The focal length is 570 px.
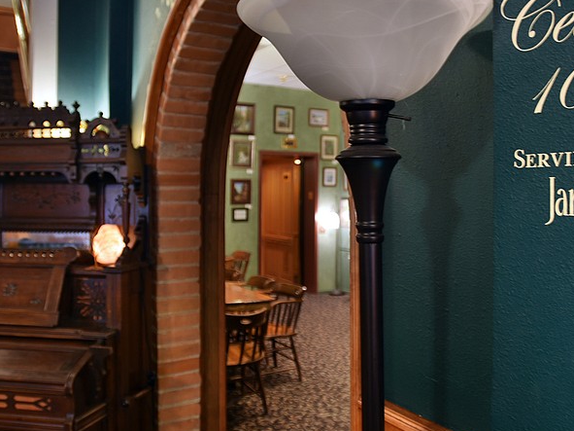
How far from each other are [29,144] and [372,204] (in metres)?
2.62

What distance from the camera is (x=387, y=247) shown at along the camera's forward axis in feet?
5.14

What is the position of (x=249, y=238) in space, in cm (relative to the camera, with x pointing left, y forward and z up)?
(57, 923, -37)

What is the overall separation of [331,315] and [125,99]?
17.1 feet

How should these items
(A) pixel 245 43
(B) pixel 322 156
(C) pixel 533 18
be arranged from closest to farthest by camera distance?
(C) pixel 533 18 < (A) pixel 245 43 < (B) pixel 322 156

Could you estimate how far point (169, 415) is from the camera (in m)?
3.29

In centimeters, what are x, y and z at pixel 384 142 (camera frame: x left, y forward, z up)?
(-19, 108, 14)

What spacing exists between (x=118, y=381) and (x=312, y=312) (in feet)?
18.6

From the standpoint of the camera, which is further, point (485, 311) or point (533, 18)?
point (485, 311)

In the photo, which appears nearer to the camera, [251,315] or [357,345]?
[357,345]

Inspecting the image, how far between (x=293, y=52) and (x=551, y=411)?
777 millimetres

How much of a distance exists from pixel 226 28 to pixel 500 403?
96.1 inches

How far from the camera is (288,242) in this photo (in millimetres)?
10228

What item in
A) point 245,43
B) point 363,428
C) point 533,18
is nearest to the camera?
point 533,18

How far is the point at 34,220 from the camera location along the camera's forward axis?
3.43 metres

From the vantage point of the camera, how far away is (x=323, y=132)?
31.9 feet

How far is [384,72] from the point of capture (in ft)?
3.34

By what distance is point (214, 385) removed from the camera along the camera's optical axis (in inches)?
136

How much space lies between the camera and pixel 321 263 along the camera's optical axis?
998 cm

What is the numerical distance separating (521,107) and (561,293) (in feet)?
1.08

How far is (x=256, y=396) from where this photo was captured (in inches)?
203

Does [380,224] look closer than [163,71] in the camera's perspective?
Yes

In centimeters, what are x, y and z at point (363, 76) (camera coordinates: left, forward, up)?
(-14, 103, 25)
